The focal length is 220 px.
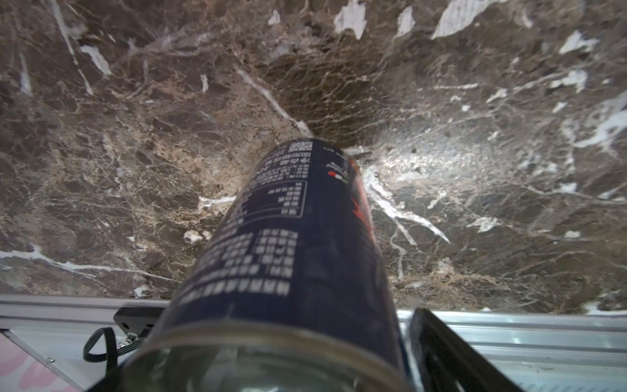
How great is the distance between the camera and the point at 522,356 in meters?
0.214

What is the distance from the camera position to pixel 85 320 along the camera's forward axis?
0.860 ft

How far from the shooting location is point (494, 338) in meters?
0.204

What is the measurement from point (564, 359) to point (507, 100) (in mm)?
260

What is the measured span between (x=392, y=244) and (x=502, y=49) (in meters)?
0.117

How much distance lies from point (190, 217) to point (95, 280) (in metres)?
0.151

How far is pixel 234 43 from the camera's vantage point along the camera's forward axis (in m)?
0.110

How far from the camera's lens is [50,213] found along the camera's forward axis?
0.181m

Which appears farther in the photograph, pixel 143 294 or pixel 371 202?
pixel 143 294

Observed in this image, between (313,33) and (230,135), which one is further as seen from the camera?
(230,135)

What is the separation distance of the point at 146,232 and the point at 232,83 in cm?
13.9

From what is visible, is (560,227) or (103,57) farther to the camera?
(560,227)

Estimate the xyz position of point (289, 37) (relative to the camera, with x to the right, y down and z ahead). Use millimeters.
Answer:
(-8, -72, 106)

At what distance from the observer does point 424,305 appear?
19.1cm

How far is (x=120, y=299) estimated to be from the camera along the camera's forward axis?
23.4cm

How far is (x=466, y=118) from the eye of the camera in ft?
0.381

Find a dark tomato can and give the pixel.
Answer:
(288, 237)

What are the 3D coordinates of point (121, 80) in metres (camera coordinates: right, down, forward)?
(-0.104, -0.061, 0.124)
